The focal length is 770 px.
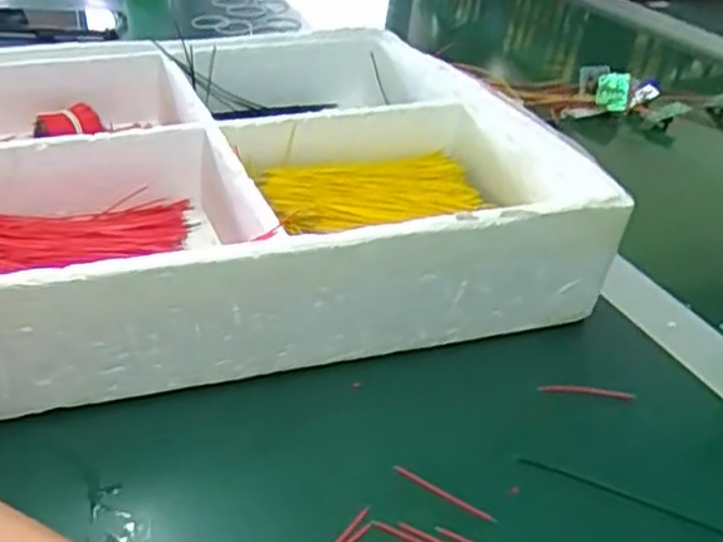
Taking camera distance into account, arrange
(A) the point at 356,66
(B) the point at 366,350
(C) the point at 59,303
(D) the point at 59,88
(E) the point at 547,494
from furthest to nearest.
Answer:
1. (A) the point at 356,66
2. (D) the point at 59,88
3. (B) the point at 366,350
4. (E) the point at 547,494
5. (C) the point at 59,303

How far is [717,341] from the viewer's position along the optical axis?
47.8cm

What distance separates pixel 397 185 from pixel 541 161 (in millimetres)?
85

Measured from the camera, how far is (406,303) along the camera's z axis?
0.402 metres

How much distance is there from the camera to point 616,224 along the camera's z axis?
432mm

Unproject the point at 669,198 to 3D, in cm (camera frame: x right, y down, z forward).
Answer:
(27.0, -6.3, 76.6)

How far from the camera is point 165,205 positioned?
0.478 meters

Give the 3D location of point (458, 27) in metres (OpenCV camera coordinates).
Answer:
(0.174, -0.463, 1.573)

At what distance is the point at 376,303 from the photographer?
39.4cm

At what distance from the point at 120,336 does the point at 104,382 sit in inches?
1.20

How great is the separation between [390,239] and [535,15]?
0.986 m

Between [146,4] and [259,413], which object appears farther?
[146,4]

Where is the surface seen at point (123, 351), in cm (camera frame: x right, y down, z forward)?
(-11.1, 3.7, 34.8)

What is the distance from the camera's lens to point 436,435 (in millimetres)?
393

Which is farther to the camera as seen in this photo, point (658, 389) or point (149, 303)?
point (658, 389)

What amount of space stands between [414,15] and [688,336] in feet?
3.938

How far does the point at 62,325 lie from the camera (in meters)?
0.326

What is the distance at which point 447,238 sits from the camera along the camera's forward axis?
389 millimetres

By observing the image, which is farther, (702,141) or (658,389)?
(702,141)

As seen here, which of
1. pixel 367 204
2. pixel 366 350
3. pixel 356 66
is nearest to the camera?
pixel 366 350

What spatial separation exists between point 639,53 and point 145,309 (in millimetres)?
1032

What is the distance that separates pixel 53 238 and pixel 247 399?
159 millimetres

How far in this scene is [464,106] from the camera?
53.3 centimetres
